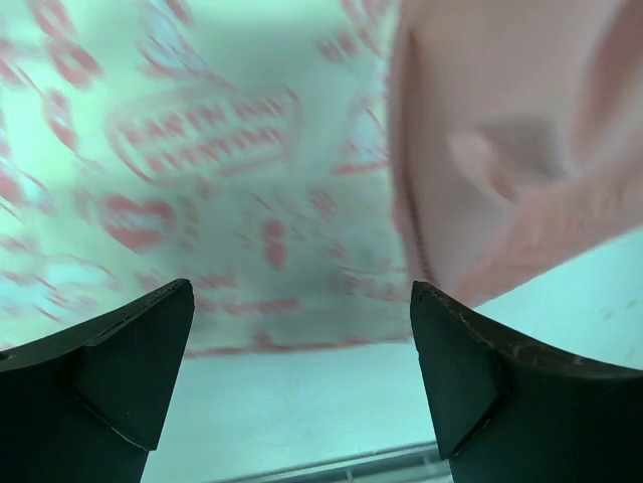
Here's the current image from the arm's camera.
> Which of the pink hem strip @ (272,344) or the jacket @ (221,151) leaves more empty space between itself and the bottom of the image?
the jacket
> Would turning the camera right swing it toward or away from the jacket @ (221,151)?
away from
